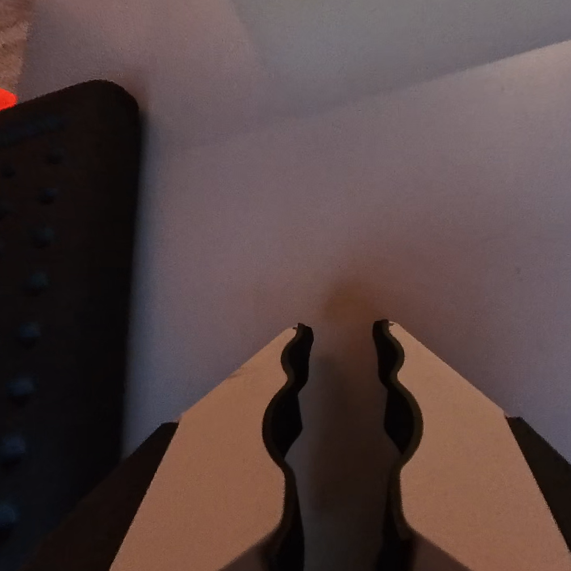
Input: How far off is point (284, 104) from whoever took this picture in m?
Output: 0.224
Input: What's the spatial distance between point (516, 244) and point (58, 46) in m?
Output: 0.279
Input: How much distance separates the camera from point (3, 377) in m?
Output: 0.175
Input: Could you estimate how far point (390, 456) is from the camera in m?
Output: 0.133
